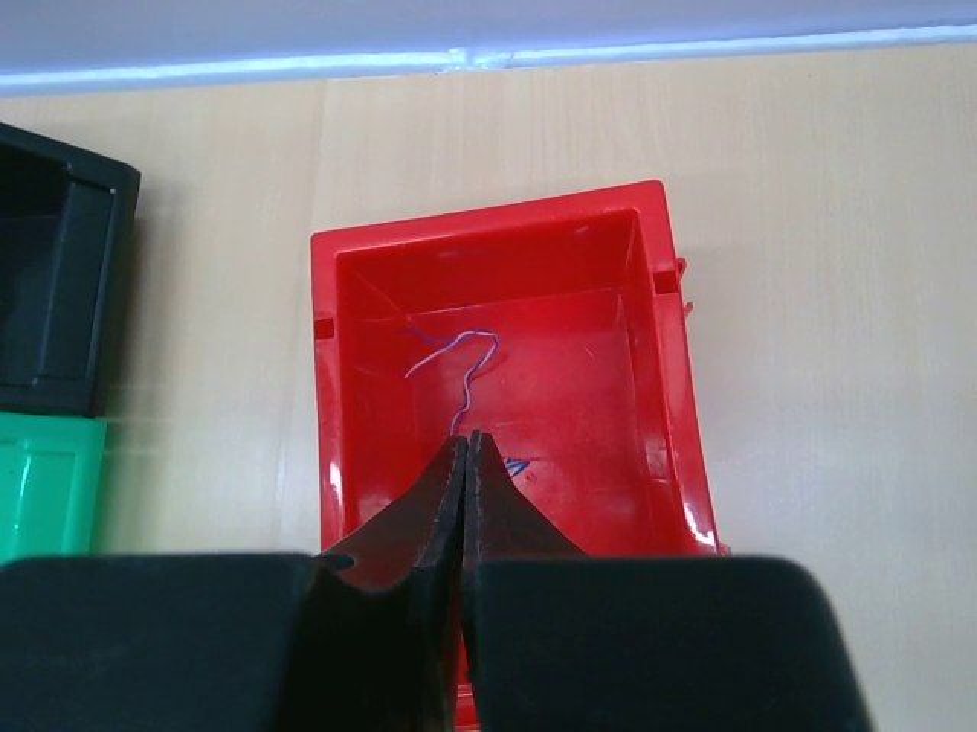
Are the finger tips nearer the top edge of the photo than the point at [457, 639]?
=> yes
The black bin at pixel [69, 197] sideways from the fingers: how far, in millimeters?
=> 183 millimeters left
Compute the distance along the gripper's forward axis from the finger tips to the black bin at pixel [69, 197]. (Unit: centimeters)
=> roughly 15.1 centimeters
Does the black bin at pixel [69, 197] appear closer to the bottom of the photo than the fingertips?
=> no
